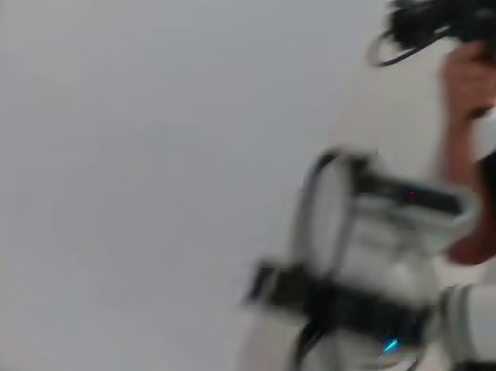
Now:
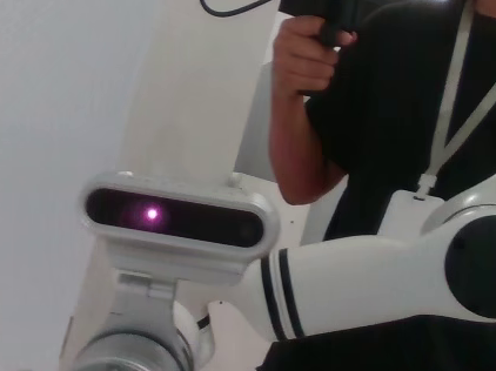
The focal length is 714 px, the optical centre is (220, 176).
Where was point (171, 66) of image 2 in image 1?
[352, 116]
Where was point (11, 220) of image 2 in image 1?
[206, 235]
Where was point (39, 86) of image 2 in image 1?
[242, 124]
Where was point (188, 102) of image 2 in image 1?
[365, 151]
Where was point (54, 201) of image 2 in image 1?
[243, 223]
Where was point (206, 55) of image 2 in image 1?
[387, 108]
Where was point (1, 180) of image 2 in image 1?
[202, 200]
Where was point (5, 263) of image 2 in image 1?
[197, 271]
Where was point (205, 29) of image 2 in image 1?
[388, 84]
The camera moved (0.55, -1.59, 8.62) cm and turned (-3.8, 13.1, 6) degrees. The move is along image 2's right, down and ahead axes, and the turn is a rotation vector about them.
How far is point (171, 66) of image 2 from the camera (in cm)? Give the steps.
Match in image 1: (352, 116)
Lens distortion: small
Corrected for the turn = (352, 116) rotated by (3.8, -13.1, -6) degrees = (178, 64)
Disparity in x = 178 - 171 = 7 px, too small to triangulate
Depth ≈ 117.9 cm
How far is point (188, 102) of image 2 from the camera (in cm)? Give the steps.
Match in image 1: (365, 151)
Lens distortion: small
Corrected for the turn = (365, 151) rotated by (3.8, -13.1, -6) degrees = (195, 98)
Disparity in x = 195 - 188 = 7 px, too small to triangulate
Depth ≈ 121.7 cm
